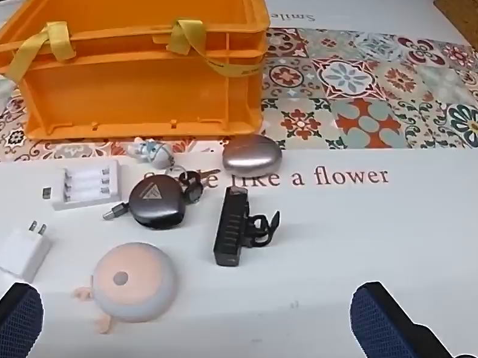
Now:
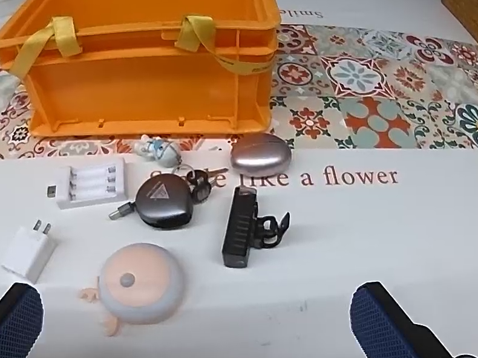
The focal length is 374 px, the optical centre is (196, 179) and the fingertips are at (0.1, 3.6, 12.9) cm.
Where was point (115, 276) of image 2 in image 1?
[108, 274]
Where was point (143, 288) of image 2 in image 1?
[136, 286]
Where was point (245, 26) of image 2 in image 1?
[235, 30]
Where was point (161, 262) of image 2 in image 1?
[154, 261]
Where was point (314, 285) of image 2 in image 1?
[306, 283]
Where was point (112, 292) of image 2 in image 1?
[106, 291]
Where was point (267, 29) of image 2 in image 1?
[256, 32]
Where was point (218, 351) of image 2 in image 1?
[210, 347]
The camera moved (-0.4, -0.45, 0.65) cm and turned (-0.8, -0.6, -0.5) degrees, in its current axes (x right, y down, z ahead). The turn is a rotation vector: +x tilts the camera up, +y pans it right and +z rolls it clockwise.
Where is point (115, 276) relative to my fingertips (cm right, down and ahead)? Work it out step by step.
Match in image 1: (108, 274)
Lens distortion: small
Corrected for the turn = (108, 274) rotated by (0.8, 0.6, 0.5) degrees = (112, 267)
Parallax in y = 267 - 276 = -9 px, too small to triangulate
Depth by eye ≈ 29.2 cm
Right of the camera ≈ -6.6 cm
Down from the camera ≈ 7.8 cm
Offset = (right, down, depth) - fingertips = (-6.6, 7.8, 29.2) - (0.1, 3.6, 12.9) = (-6.7, 4.2, 16.3) cm
Is that point where the fingertips would close? no
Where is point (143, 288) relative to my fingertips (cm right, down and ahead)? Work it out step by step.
Match in image 1: (136, 286)
Lens distortion: small
Corrected for the turn = (136, 286) rotated by (0.8, 0.6, 0.5) degrees = (139, 280)
Parallax in y = 280 - 288 = -8 px, too small to triangulate
Depth by eye ≈ 28.4 cm
Right of the camera ≈ -4.2 cm
Down from the camera ≈ 8.5 cm
Offset = (right, down, depth) - fingertips = (-4.2, 8.5, 28.4) - (0.1, 3.6, 12.9) = (-4.3, 4.9, 15.5) cm
Is that point where the fingertips would close? no
